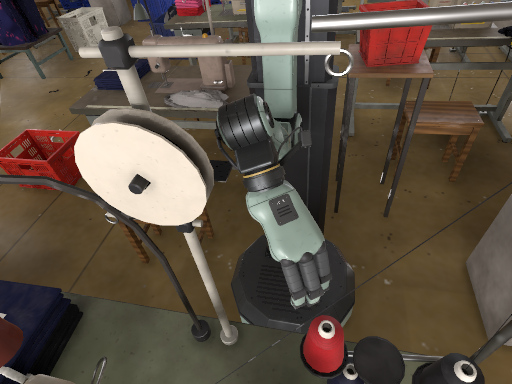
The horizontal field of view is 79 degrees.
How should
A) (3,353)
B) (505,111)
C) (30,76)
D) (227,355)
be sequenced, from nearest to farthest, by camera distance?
(3,353) → (227,355) → (505,111) → (30,76)

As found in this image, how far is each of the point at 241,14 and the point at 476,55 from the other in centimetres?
262.2

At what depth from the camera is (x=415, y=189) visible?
81.96 inches

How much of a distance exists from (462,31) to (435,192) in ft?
3.38

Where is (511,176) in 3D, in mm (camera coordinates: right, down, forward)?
(1704, -103, 2084)

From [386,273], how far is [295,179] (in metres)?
0.91

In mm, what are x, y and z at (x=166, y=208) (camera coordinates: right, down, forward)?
(-105, 19, 368)

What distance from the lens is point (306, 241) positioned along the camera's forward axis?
0.45 m

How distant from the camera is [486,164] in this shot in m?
2.19

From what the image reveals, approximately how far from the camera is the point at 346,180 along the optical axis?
7.233 feet

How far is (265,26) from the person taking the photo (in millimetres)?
613

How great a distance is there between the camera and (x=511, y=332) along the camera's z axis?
1.535ft

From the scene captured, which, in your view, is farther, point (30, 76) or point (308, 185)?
point (30, 76)

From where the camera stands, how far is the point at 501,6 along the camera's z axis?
0.606 feet

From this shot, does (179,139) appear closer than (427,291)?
Yes

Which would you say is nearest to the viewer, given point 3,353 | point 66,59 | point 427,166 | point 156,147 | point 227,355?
point 156,147

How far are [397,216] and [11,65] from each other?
5.57 meters

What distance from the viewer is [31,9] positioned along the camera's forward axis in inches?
153.44

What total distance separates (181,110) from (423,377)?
4.757 feet

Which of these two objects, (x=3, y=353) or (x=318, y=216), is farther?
(x=318, y=216)

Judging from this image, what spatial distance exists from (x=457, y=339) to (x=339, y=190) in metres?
0.91

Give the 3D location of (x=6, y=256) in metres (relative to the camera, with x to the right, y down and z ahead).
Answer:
(-1.598, 0.413, 2.002)

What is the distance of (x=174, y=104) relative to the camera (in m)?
1.60
